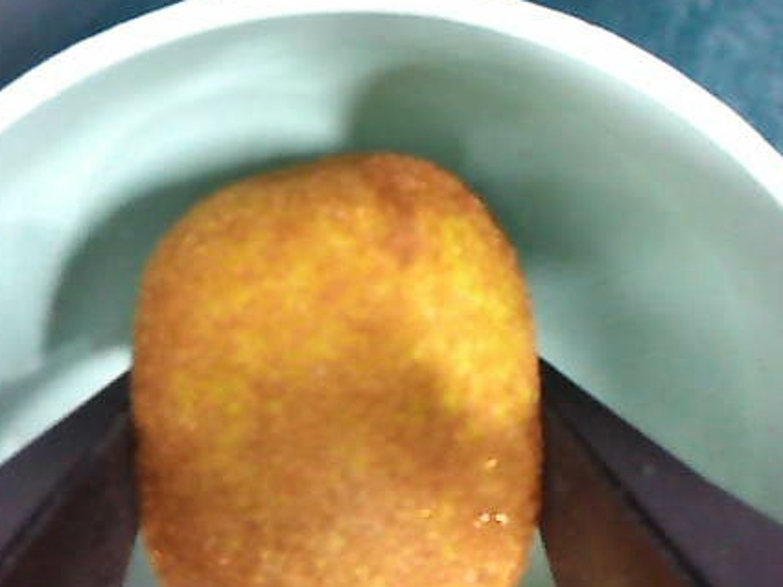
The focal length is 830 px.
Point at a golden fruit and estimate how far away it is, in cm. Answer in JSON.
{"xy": [338, 389], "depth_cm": 8.7}
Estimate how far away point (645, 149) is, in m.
0.102
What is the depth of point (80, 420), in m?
0.102
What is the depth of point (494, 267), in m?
0.096
